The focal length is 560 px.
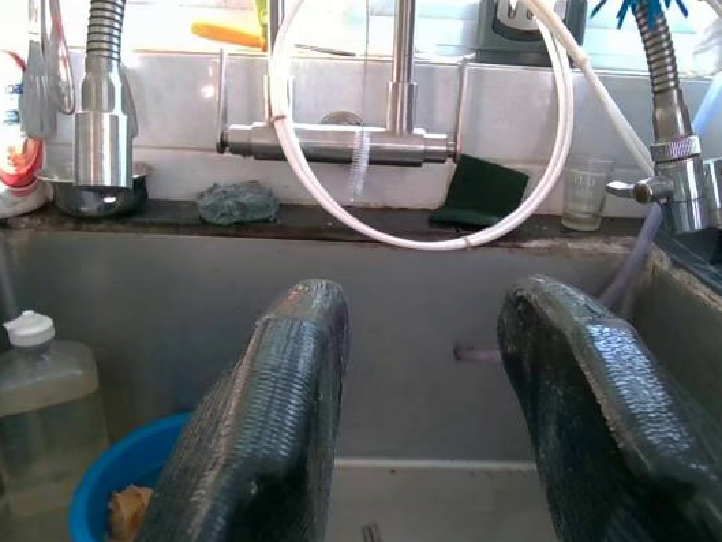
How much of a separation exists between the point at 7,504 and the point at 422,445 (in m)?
0.346

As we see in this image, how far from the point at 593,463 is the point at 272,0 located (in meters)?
0.413

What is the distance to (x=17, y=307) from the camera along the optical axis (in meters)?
0.458

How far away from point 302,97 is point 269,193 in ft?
0.281

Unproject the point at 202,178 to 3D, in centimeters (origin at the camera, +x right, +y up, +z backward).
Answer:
(-13.9, 8.2, -48.1)

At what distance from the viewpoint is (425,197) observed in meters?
0.483

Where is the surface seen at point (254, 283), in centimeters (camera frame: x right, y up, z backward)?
(-8.8, -1.0, -45.1)

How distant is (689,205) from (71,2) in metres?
0.477

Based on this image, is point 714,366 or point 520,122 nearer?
point 714,366

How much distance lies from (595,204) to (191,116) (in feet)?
1.157

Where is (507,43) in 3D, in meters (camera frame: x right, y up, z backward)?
(0.129, 0.203, -0.468)

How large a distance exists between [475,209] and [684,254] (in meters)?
0.167

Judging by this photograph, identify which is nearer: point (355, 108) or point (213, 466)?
point (213, 466)

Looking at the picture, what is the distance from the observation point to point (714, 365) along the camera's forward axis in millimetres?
334

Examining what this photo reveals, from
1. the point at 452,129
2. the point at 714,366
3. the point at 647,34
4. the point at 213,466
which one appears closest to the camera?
the point at 213,466

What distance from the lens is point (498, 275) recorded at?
1.459ft

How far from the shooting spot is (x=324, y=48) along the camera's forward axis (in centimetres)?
45.1

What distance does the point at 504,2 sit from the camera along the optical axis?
1.544 feet

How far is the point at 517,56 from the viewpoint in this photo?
463 millimetres

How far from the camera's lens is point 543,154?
1.518 ft

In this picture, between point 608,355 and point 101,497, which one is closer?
point 608,355

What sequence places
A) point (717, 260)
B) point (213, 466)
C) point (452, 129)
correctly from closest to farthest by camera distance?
point (213, 466), point (717, 260), point (452, 129)

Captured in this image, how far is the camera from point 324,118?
460 mm
